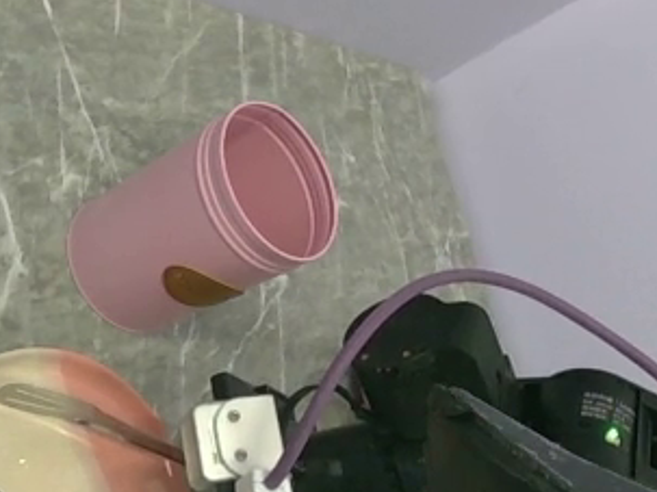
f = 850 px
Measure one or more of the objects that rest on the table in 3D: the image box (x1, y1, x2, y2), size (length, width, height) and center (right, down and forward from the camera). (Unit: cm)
pink cup: [67, 102, 338, 332], [11.0, 10.3, 15.4], [-8.8, -1.3, 56.8] cm

